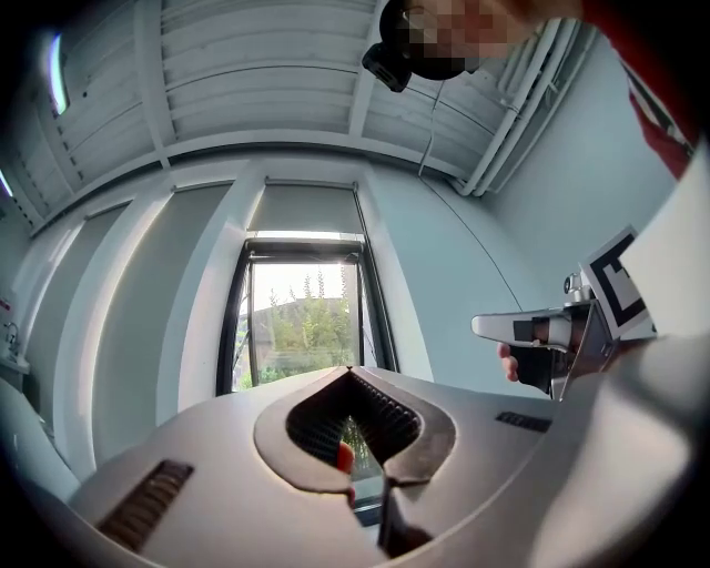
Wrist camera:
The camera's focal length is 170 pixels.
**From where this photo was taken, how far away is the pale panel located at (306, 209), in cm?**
107.5cm.

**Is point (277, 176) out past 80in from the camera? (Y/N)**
N.

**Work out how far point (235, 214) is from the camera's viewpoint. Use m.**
0.710m.

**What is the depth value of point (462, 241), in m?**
0.896m.

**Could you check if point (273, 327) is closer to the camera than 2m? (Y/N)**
Y.

